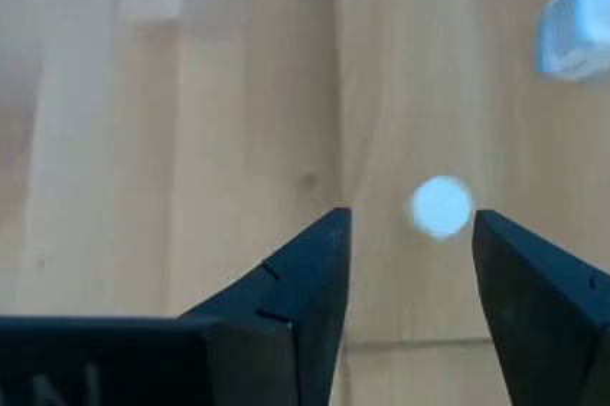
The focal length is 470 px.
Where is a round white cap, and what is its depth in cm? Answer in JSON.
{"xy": [441, 205], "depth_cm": 22.7}
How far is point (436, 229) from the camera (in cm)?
22.5
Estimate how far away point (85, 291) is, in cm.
30.0
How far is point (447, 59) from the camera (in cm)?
30.5
